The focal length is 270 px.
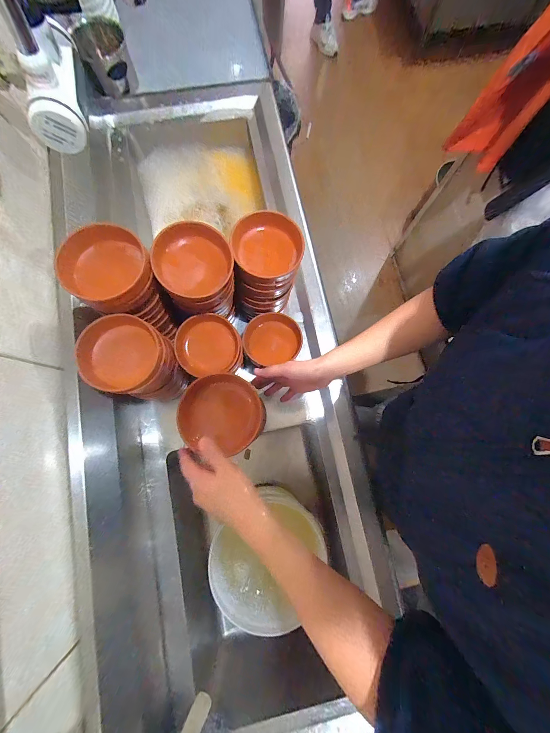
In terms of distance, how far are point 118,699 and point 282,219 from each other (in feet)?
2.583

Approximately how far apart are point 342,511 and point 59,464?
52.2cm

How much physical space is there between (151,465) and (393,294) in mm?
1378

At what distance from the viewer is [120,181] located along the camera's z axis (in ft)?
2.427

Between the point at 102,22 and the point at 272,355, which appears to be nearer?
the point at 272,355

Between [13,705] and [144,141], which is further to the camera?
[144,141]

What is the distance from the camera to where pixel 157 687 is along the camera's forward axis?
467 millimetres

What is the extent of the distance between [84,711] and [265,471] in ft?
1.850

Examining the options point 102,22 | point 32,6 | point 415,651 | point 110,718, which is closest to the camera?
point 415,651

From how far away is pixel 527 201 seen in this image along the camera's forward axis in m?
0.670

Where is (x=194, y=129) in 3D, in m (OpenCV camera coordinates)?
(-0.235, -0.693, 0.801)

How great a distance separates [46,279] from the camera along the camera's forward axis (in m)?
0.453

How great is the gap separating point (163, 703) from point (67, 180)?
3.568 feet

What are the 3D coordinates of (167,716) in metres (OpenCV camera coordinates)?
(-0.177, 0.577, 0.451)

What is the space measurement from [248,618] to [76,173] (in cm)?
108.3

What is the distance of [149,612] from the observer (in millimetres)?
516

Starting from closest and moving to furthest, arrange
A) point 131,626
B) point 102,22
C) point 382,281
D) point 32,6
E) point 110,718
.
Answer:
1. point 32,6
2. point 110,718
3. point 131,626
4. point 102,22
5. point 382,281

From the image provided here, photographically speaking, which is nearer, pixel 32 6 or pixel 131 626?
pixel 32 6

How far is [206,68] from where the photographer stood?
812 mm

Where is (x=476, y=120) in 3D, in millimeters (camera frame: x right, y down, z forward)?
(568, -693, 771)

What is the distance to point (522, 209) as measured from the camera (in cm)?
68.1

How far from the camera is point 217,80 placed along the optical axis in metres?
0.838

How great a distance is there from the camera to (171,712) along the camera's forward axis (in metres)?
0.458
